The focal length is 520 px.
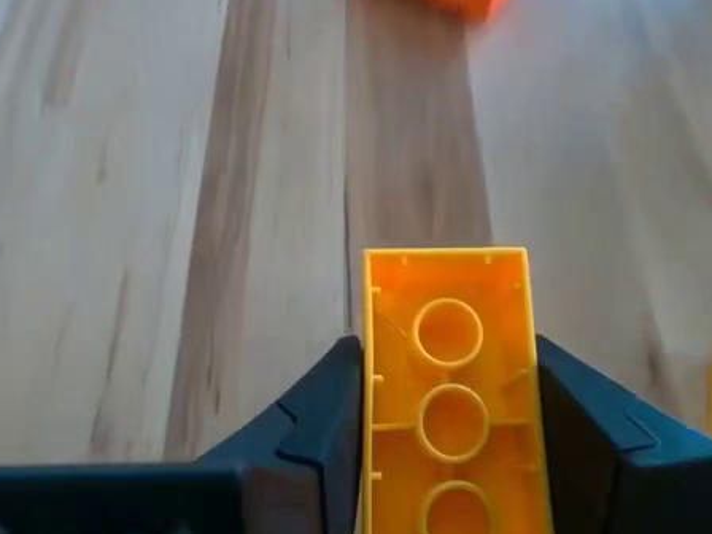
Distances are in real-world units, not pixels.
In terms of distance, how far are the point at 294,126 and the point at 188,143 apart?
3.5 centimetres

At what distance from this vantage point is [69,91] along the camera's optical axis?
0.180 m

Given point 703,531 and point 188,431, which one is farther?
point 188,431

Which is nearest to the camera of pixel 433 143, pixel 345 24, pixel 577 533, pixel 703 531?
pixel 703 531

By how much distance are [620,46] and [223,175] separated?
0.503ft

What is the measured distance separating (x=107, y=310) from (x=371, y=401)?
0.297ft

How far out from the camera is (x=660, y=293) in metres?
0.144

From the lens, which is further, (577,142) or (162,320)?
(577,142)

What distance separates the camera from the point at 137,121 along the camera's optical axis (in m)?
0.174

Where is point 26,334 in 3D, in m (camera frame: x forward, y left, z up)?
(0.143, 0.088, -0.018)

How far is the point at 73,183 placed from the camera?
16.4cm

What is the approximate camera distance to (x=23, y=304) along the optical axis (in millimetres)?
147

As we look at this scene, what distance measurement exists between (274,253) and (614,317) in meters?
0.099

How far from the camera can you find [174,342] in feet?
0.463

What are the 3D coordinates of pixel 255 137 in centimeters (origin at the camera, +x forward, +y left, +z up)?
(17.1, 3.2, 4.2)

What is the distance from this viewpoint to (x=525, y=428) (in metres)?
0.087

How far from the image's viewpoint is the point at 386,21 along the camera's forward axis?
0.194m

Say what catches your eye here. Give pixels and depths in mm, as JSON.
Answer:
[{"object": "yellow-orange block", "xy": [452, 401], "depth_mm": 91}]
